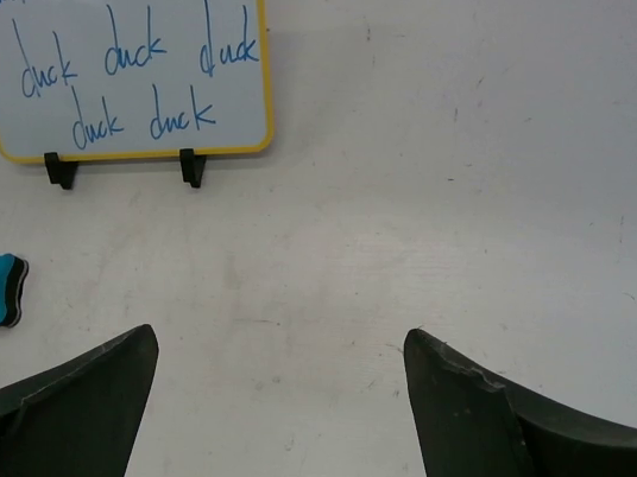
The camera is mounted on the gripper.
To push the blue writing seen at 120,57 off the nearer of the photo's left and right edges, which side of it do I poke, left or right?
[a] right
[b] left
a
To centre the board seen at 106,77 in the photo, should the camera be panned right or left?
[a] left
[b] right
a
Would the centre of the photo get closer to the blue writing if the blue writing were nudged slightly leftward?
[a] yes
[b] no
b
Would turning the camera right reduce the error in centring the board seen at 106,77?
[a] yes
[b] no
b
